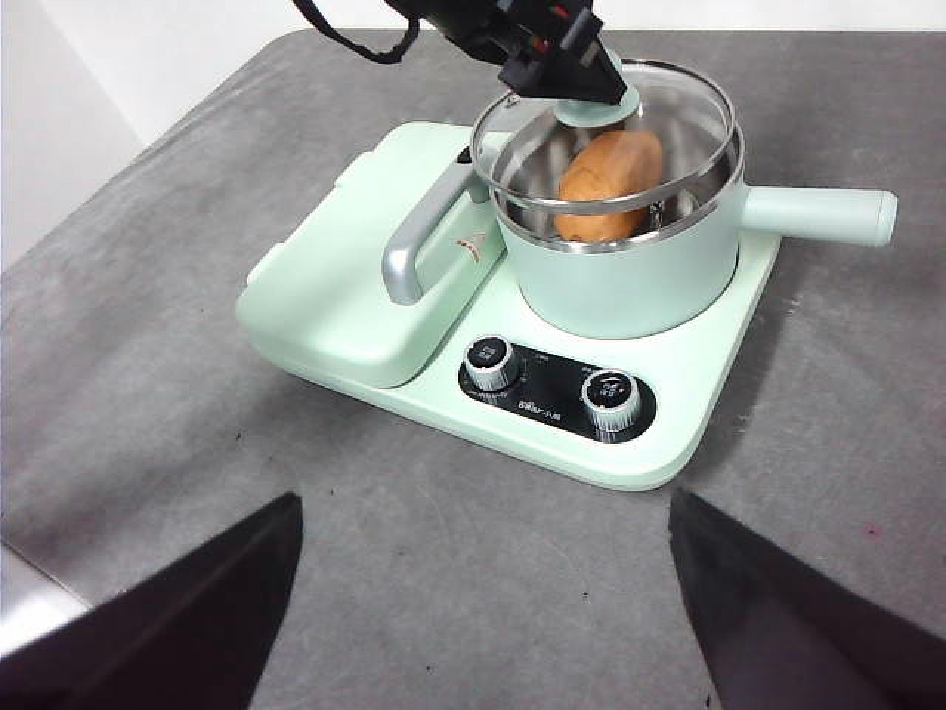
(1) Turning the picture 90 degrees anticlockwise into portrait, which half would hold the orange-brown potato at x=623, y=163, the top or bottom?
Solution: top
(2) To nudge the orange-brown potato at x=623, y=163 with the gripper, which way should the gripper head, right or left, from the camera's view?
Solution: right
